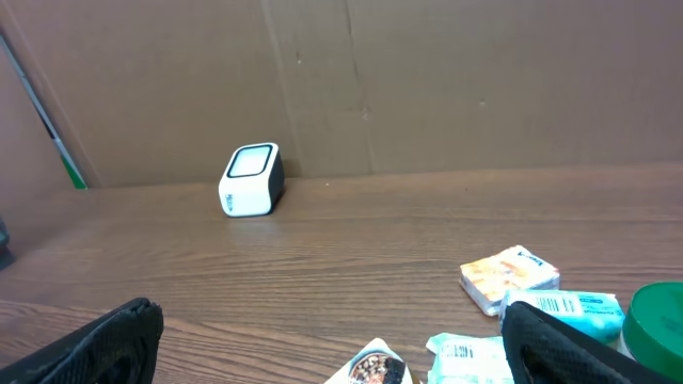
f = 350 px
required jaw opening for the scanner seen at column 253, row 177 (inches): 4.3
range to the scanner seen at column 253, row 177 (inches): 22.5
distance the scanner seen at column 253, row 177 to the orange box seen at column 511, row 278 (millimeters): 406
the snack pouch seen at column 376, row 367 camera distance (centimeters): 24.8
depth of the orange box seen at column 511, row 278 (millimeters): 317
